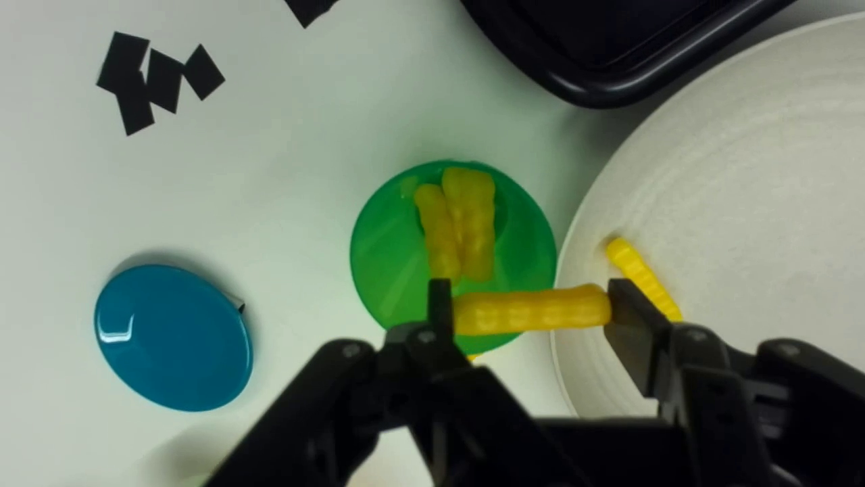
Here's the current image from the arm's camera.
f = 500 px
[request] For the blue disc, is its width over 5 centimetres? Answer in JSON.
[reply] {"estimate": true}
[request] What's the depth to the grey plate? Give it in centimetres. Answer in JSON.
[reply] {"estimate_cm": 24.2}
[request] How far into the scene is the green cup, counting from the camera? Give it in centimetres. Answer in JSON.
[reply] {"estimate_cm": 21.9}
